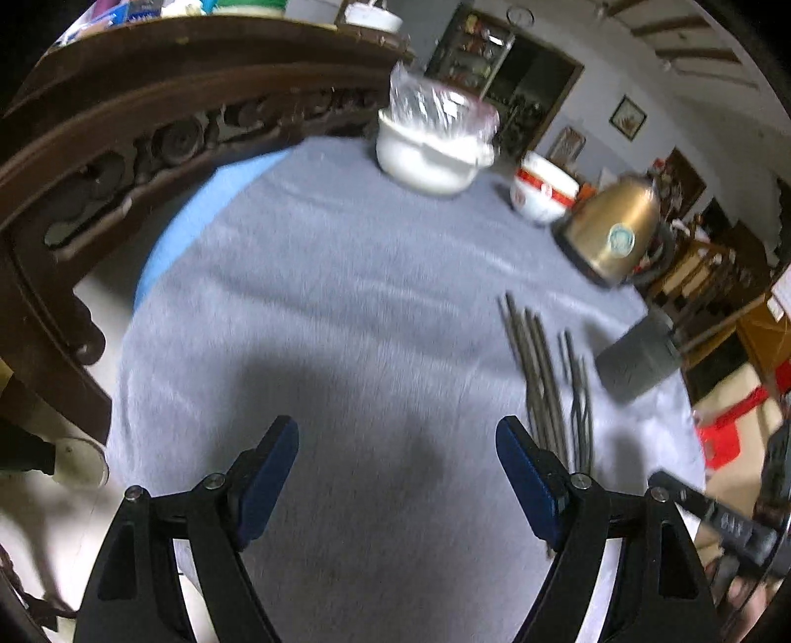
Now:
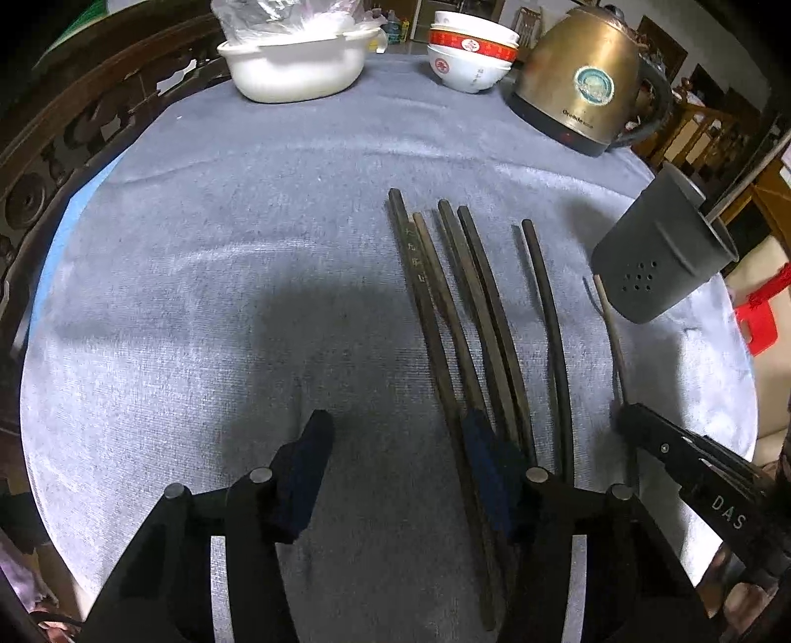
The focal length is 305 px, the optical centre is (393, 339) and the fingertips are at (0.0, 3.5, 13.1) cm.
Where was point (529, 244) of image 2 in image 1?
[568, 344]
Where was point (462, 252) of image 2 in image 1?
[537, 342]
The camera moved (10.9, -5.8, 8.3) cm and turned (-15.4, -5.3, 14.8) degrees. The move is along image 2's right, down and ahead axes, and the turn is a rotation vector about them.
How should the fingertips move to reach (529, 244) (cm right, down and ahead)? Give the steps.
In image 1: (568, 344)
Lens distortion: too large to triangulate
Estimated depth ~ 16.8 cm
Right of the camera ~ 8.4 cm
Down from the camera ~ -5.8 cm
Offset = (right, down, depth) - fingertips = (8.4, -5.8, 16.8) - (0.0, 3.5, 13.1) = (8.4, -9.3, 3.7) cm
Between the fingers? no
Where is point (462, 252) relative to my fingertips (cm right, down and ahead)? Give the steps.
In image 1: (537, 342)
Lens distortion: too large to triangulate
Estimated depth ~ 16.2 cm
Right of the camera ~ 3.8 cm
Down from the camera ~ -4.8 cm
Offset = (right, down, depth) - fingertips = (3.8, -4.8, 16.2) - (0.0, 3.5, 13.1) = (3.8, -8.3, 3.1) cm
Between the fingers? no
